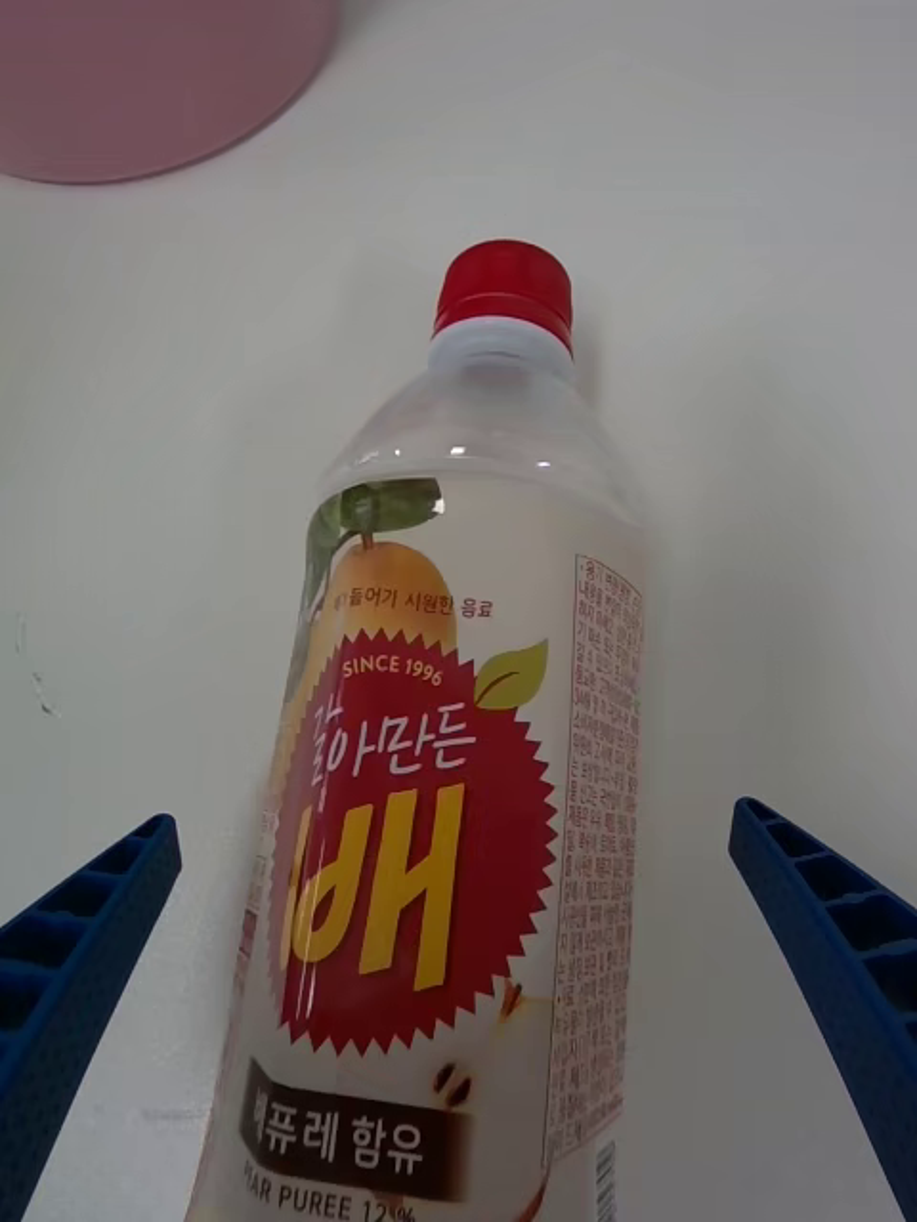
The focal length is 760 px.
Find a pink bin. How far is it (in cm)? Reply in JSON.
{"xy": [67, 90], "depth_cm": 20.1}
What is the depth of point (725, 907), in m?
0.161
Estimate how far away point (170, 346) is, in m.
0.212
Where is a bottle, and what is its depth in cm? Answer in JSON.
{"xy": [434, 957], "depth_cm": 10.2}
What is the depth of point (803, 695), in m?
0.175
